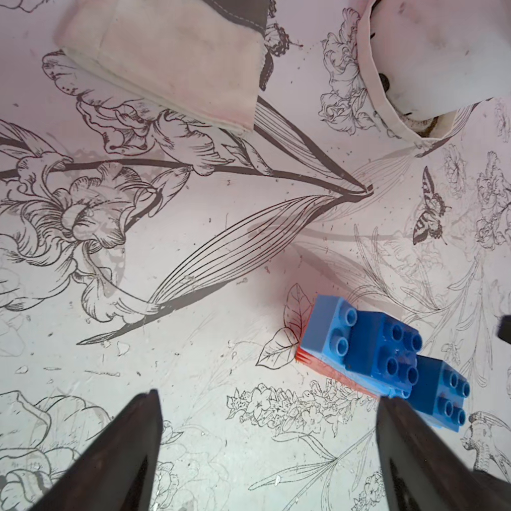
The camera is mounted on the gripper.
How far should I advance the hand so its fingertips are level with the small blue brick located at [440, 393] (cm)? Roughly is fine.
It's 8 cm.
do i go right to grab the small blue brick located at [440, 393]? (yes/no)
Yes.
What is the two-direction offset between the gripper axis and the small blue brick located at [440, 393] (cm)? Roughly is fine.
Move the gripper 10 cm to the right and 9 cm down.
